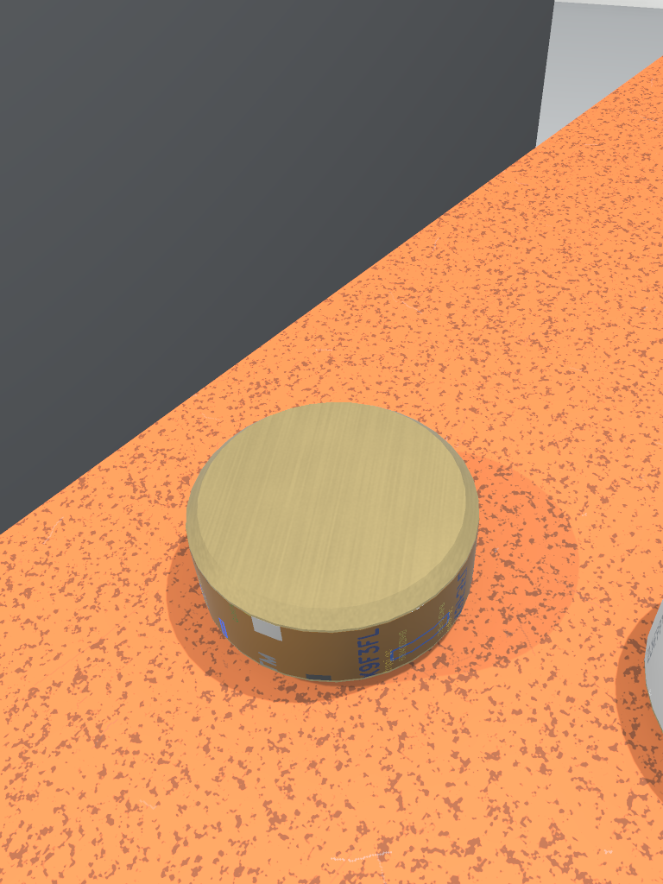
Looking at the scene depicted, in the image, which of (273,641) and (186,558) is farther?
(186,558)

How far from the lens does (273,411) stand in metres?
0.32

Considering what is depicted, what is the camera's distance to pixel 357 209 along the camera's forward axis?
79.6 cm

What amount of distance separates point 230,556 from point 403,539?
0.154ft

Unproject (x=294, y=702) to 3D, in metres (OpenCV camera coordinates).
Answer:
(-0.010, 0.073, 0.233)

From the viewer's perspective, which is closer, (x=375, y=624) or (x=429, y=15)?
(x=375, y=624)

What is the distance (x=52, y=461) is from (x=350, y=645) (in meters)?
0.48

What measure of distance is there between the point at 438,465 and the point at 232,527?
62 mm

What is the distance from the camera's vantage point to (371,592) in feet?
0.71

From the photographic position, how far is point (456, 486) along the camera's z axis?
0.24 m

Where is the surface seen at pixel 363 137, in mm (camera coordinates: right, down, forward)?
(29, -275, 754)

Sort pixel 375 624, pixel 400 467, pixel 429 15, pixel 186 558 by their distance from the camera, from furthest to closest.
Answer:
pixel 429 15 → pixel 186 558 → pixel 400 467 → pixel 375 624

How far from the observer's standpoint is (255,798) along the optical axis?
0.705ft

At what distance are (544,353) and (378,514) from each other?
0.435 feet

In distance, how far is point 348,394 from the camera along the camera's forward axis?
12.60 inches

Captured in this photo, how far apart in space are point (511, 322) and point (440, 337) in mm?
31

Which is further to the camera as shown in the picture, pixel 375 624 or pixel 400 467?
pixel 400 467

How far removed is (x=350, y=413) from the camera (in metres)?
0.26

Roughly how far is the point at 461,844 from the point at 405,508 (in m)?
0.09

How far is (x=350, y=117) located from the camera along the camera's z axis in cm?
72.7

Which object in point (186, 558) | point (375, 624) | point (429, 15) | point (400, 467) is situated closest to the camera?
point (375, 624)

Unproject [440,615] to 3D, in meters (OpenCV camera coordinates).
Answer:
(0.030, 0.048, 0.229)

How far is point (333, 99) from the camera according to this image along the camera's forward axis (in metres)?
0.70
